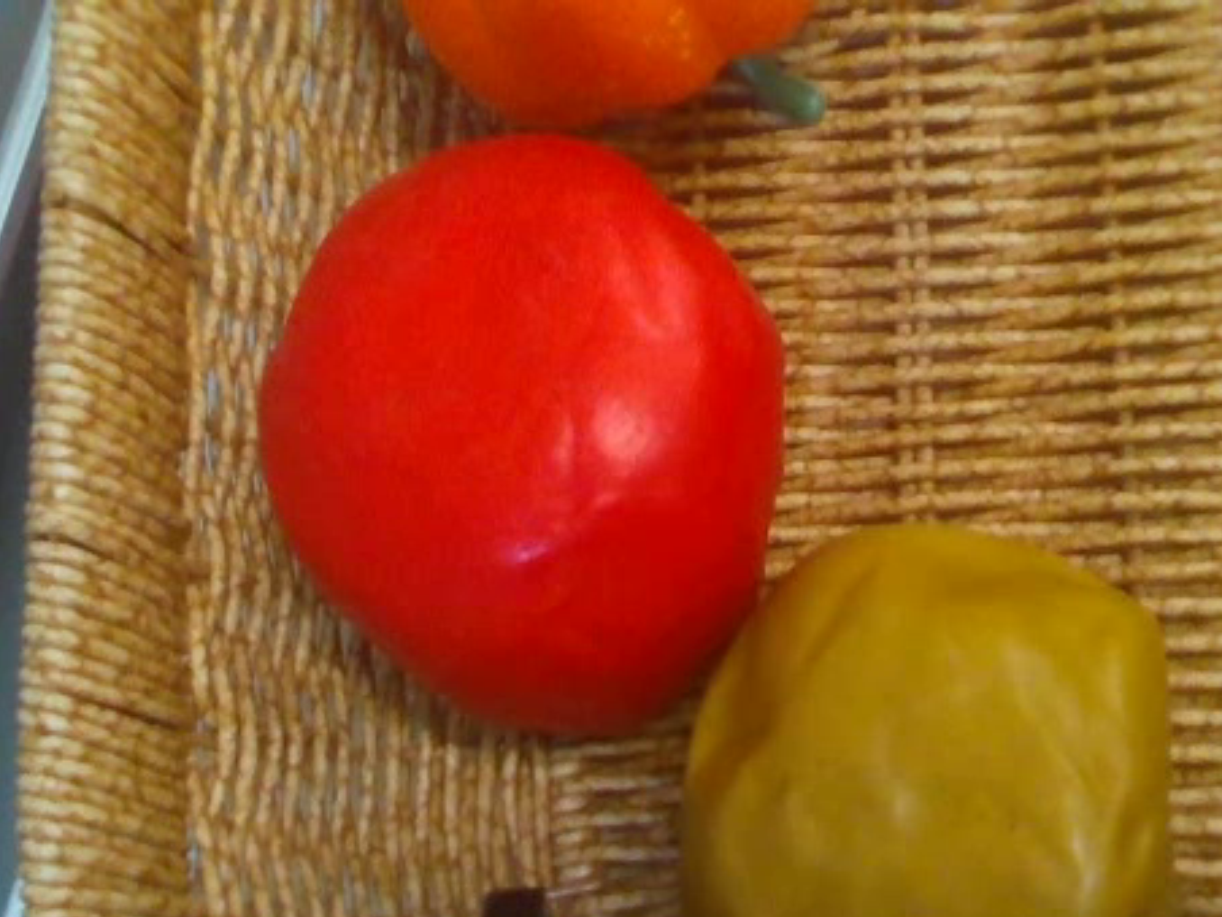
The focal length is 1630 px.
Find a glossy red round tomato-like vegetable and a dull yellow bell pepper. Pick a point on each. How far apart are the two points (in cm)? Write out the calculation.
Glossy red round tomato-like vegetable: at (525, 434), depth ≈ 19.8 cm
Dull yellow bell pepper: at (928, 837), depth ≈ 18.3 cm
Offset across the image ≈ 6.6 cm
Depth offset = 19.8 - 18.3 = 1.5 cm
Distance = √(offset across the image² + depth offset²) = √(6.6² + 1.5²) = 6.8 cm
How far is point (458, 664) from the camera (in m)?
0.209
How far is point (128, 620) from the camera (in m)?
0.212
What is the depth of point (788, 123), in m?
0.255
